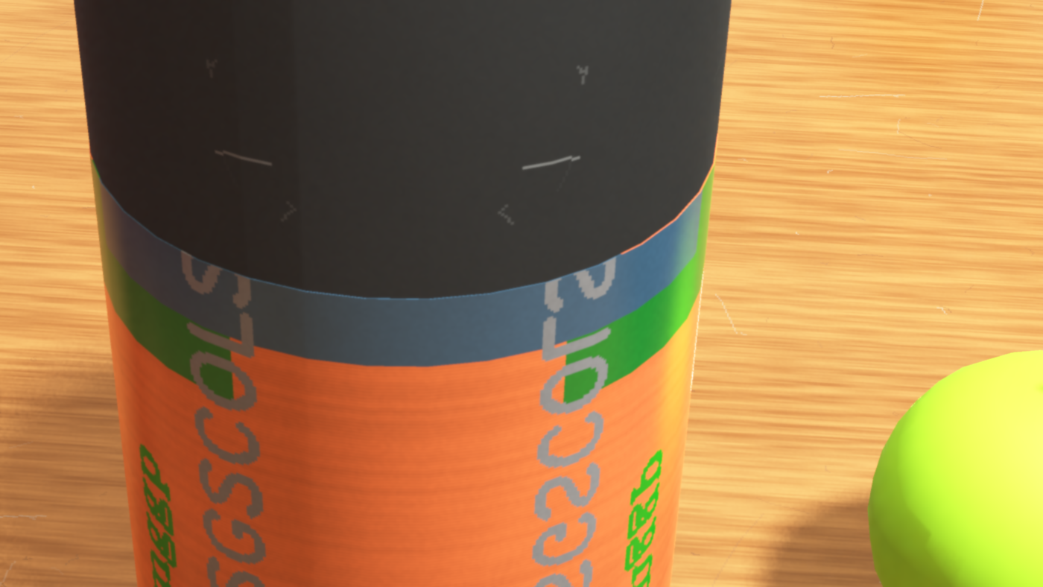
<question>Determine the additional camera distance of the surface at 715,239 over the surface at 668,401. (in centimetres)</question>
<answer>About 24.5 cm.</answer>
<question>Could you estimate how far the surface at 302,509 is from the camera? (in centimetres)</question>
<answer>I'd say 23.1 cm.</answer>
<question>How far off is the surface at 262,112 from whoever took this picture? (in centimetres)</question>
<answer>Somewhere near 20.1 cm.</answer>
<question>How much depth separates the surface at 445,153 from the surface at 427,551? (in centimetres)</question>
<answer>Around 3.2 cm deeper.</answer>
<question>I want to know how far the surface at 378,310 is from the camera. (in centimetres)</question>
<answer>21.3 cm, roughly.</answer>
